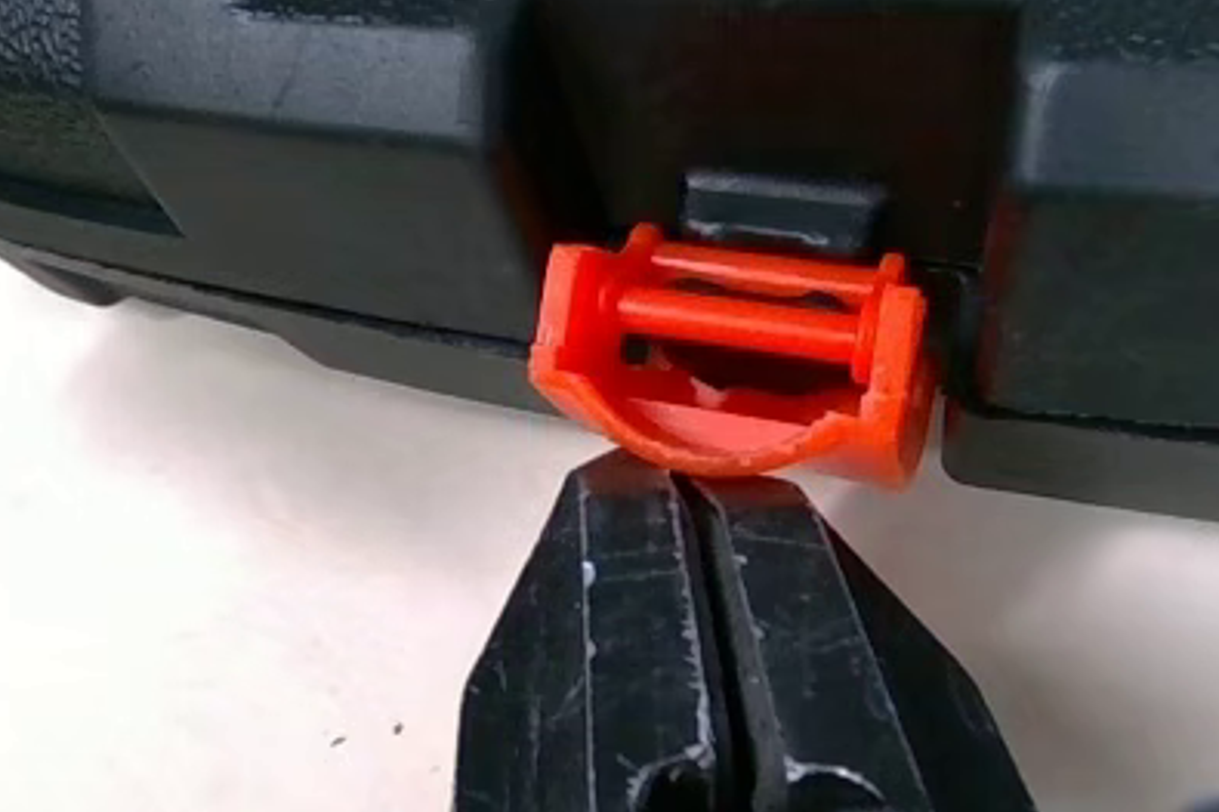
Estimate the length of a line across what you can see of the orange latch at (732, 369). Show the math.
True size ~ 1.8 cm
Edges: (719, 477), (747, 250)
Size in the image = sqrt((747 - 719)**2 + (477 - 250)**2) = 229 px
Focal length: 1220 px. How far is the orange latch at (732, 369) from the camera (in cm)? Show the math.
Depth = focal length * true size / size in the image = 1220 * 1.8 / 229 = 9.6 cm
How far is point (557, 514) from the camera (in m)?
0.099
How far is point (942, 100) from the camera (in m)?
0.080
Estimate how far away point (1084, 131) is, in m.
0.070
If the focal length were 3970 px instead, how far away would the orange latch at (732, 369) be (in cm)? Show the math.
Depth = focal length * true size / size in the image = 3970 * 1.8 / 229 = 31.2 cm
